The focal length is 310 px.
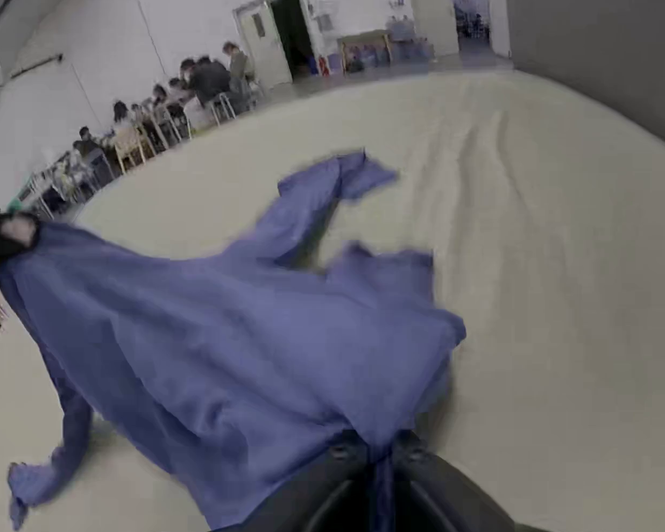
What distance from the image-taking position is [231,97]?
14.698ft

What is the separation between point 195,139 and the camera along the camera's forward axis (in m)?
1.18

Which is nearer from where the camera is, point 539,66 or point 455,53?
point 539,66

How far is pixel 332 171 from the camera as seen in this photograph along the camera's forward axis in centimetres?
43.2

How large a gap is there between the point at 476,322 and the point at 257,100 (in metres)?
6.38

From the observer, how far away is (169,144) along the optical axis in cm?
491.3

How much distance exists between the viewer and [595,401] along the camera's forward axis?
135 millimetres

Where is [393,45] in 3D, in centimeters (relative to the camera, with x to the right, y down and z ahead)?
(98.7, -429.2, 491.9)

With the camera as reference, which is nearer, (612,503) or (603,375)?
(612,503)

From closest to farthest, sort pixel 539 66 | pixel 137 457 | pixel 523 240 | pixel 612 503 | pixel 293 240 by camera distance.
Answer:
pixel 612 503
pixel 137 457
pixel 523 240
pixel 293 240
pixel 539 66

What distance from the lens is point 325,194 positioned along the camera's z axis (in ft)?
1.27

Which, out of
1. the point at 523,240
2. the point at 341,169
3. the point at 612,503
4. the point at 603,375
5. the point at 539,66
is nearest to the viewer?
the point at 612,503

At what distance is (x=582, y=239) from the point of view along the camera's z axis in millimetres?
235

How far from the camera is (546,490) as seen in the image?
112mm

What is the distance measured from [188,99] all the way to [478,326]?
17.496 feet

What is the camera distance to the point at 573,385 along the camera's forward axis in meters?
0.15

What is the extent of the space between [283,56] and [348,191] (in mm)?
7174

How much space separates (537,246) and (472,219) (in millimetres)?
75

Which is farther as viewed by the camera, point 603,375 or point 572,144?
point 572,144

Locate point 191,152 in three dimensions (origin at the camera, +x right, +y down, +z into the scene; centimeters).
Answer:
(-50.4, -40.9, 98.5)

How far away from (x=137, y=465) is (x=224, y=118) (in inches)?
209.84

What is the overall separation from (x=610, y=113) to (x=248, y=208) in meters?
0.83

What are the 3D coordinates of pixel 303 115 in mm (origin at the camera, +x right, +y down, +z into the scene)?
(-95, -442, 840)
